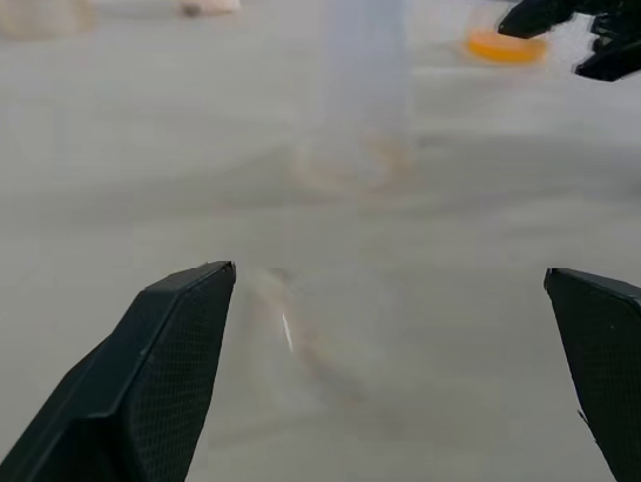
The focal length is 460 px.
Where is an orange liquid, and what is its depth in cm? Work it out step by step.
Position in the image: (534, 52)
Edge pixels: (466, 41), (542, 55)
Apparent size = sqrt((542 - 466)**2 + (55 - 41)**2) = 77 px
Actual size ~ 8.9 cm
Distance from the camera = focal length * actual size / apparent size = 460 * 8.9 / 77 = 53.2 cm
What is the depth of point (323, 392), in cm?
18.6
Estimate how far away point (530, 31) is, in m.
0.33
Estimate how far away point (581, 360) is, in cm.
8.7
